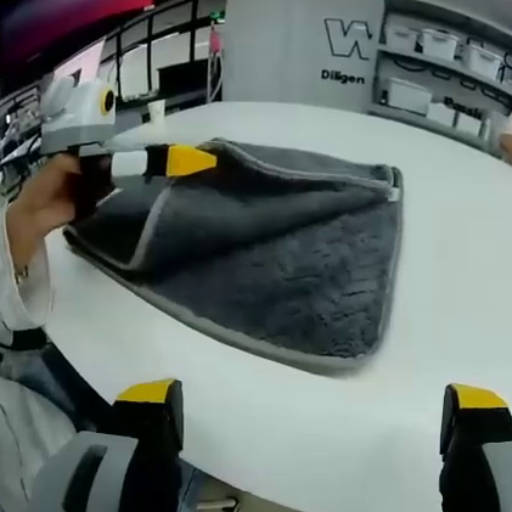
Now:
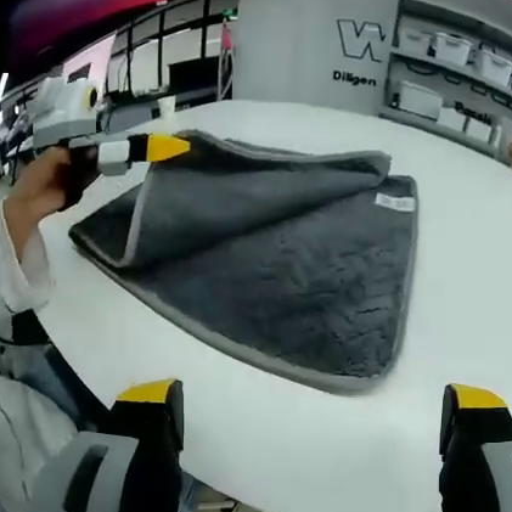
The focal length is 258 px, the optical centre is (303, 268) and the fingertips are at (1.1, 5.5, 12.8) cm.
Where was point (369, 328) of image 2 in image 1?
[354, 310]
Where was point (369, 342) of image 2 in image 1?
[354, 323]
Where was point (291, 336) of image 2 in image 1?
[276, 318]
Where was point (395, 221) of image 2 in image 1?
[381, 210]
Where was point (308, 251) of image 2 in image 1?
[294, 239]
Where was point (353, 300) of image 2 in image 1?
[338, 285]
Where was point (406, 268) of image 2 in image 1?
[392, 254]
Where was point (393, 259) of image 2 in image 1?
[378, 245]
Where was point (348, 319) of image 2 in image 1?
[333, 301]
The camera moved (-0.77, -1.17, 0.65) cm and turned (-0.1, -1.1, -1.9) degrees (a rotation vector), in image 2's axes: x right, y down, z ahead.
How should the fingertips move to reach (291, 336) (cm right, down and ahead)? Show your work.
In image 1: (276, 318)
Lens distortion: small
Without the rotation = (276, 318) rotated by (0.1, 1.1, 1.9) degrees = (279, 317)
Shift in y = 317 - 336 = -19 px
Pixels from centre = 317 - 268 = 49 px
Depth = (focal length * move down - pixels from centre * move ahead) / shift = (258 * (-1.17) - 49 * 0.65) / (-19) = (-301.86 - 31.85) / (-19) = -333.71 / (-19) = 17.6 cm
Right of the camera ≈ -0.8 cm
Down from the camera ≈ 4.8 cm
Offset = (right, down, depth) - fingertips = (-0.8, 4.8, 17.6) - (1.1, 5.5, 12.8) = (-1.9, -0.7, 4.8) cm
Is that point where the fingertips would close? no
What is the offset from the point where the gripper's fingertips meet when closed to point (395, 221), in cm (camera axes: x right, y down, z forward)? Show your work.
In image 1: (381, 210)
Lens distortion: small
Without the rotation = (381, 210) rotated by (0.1, 1.1, 1.9) degrees = (388, 212)
Shift in y = 212 - 221 = -9 px, too small to triangulate
Depth ≈ 28.9 cm
Right of the camera ≈ 11.0 cm
Down from the camera ≈ -5.5 cm
Offset = (right, down, depth) - fingertips = (11.0, -5.5, 28.9) - (1.1, 5.5, 12.8) = (9.9, -11.0, 16.1) cm
Is that point where the fingertips would close? no
